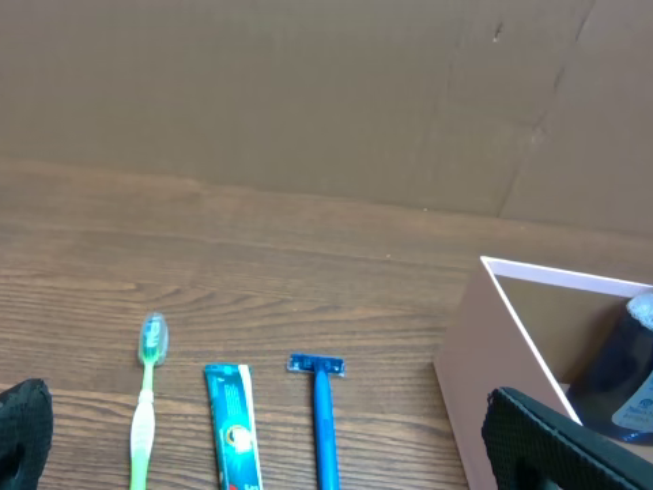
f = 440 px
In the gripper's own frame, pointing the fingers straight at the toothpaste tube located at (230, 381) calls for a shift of 0.028 metres to the left and 0.143 metres down.
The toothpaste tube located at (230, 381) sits 0.215 metres from the gripper's fingertips.
